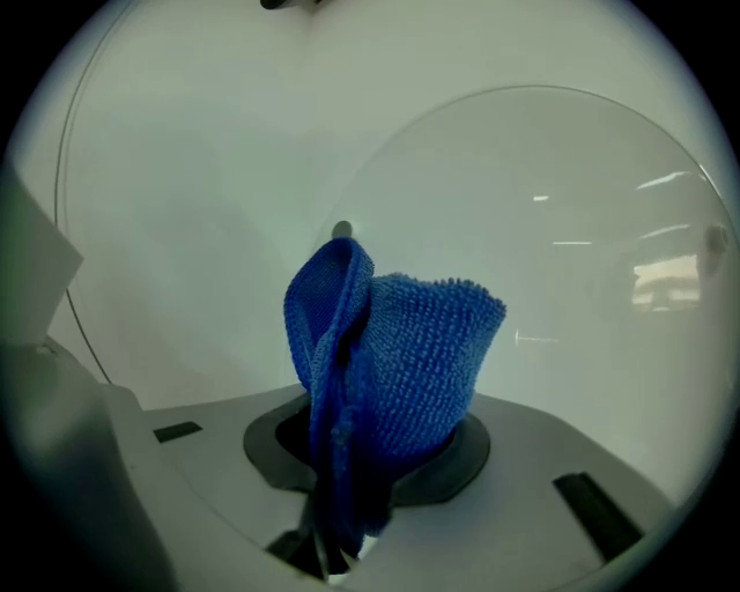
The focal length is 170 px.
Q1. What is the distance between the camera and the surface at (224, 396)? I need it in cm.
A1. 36.5

